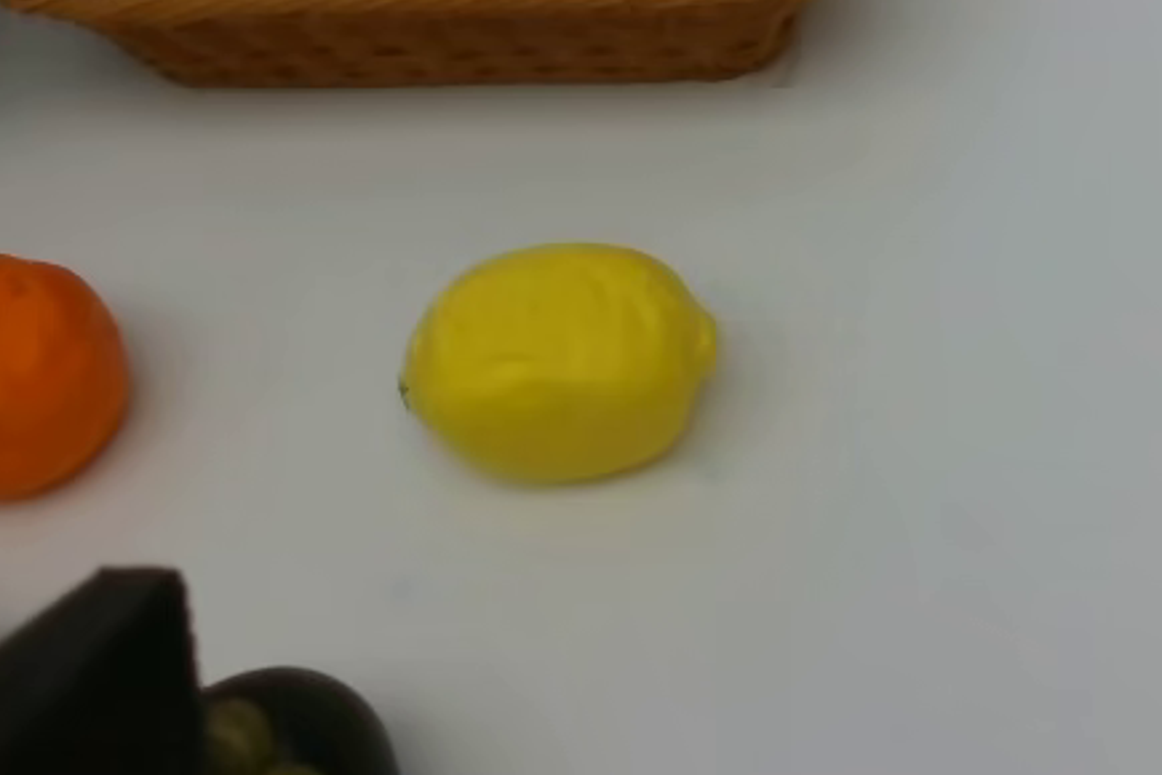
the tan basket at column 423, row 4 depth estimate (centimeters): 49.9
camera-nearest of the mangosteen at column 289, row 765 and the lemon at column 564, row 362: mangosteen
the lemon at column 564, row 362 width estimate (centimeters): 8.5
